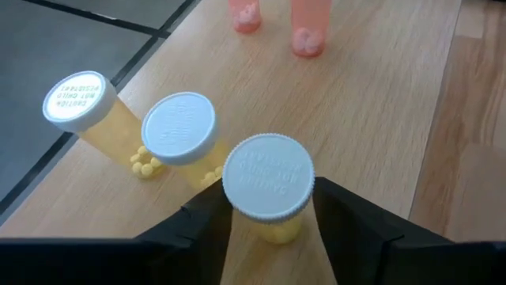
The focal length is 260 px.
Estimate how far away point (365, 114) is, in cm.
14.3
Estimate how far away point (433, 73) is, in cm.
15.1
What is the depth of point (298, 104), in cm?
15.3
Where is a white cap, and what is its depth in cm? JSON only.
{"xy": [267, 169], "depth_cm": 6.9}
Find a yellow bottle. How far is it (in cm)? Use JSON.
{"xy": [183, 142], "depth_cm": 7.9}
